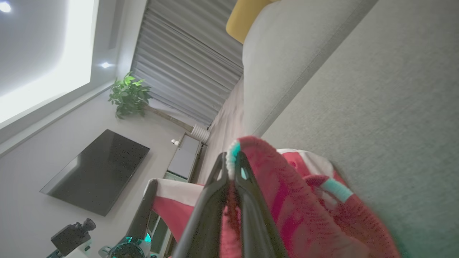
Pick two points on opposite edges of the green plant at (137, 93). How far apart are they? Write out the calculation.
Actual size ≈ 70.2 cm
Endpoints: (115, 104), (150, 87)
Apparent size = √((150 - 115)² + (104 - 87)²) = 39 px
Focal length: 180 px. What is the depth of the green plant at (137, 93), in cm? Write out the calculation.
Depth = focal length × actual size / apparent size = 180 × 70.2 / 39 = 324.0 cm
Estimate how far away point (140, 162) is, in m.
2.646
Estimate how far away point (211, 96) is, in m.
3.912
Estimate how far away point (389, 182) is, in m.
0.124
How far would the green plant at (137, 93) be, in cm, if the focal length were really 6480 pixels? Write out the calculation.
Depth = focal length × actual size / apparent size = 6480 × 70.2 / 39 = 11664.0 cm
